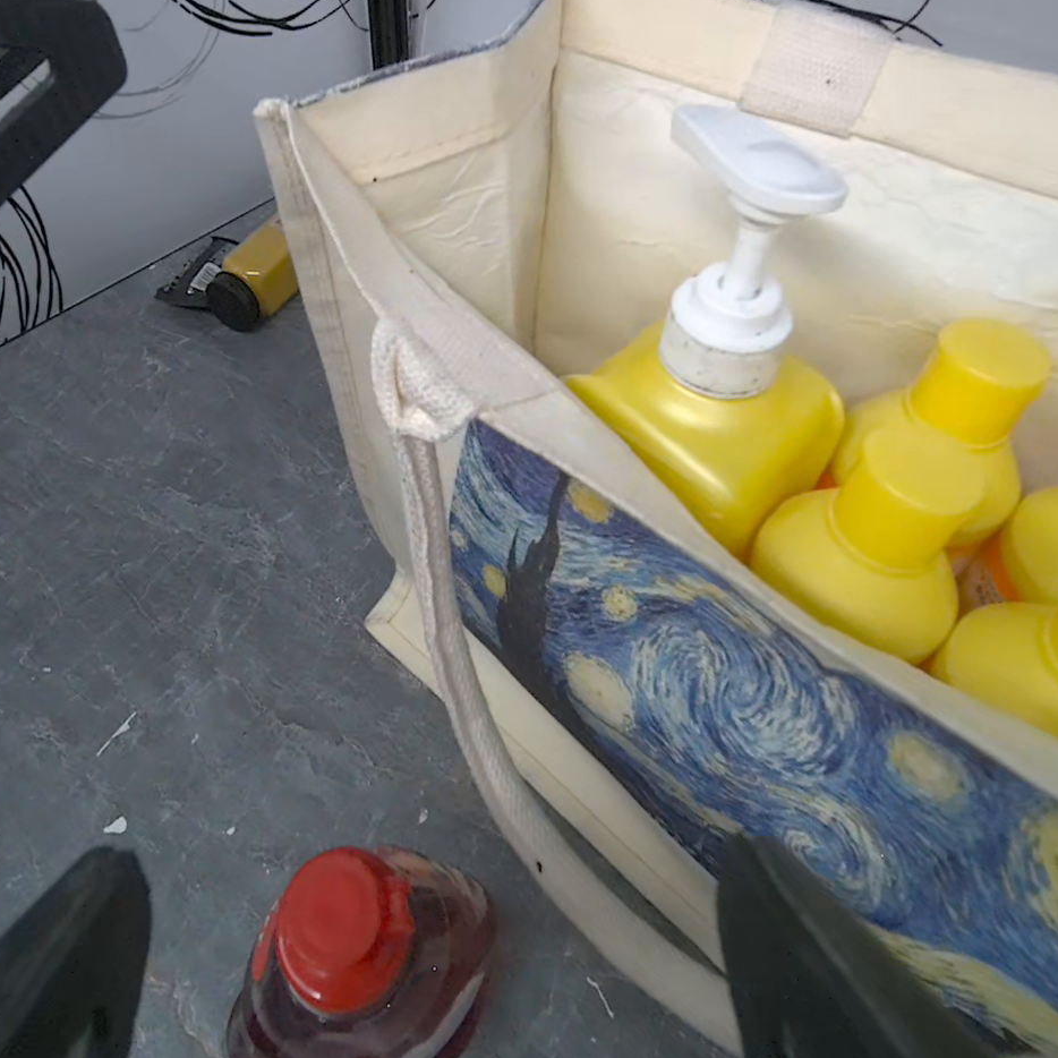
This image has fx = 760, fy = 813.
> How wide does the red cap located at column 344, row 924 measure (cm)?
3.0 centimetres.
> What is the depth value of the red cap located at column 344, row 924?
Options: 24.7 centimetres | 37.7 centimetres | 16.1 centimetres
16.1 centimetres
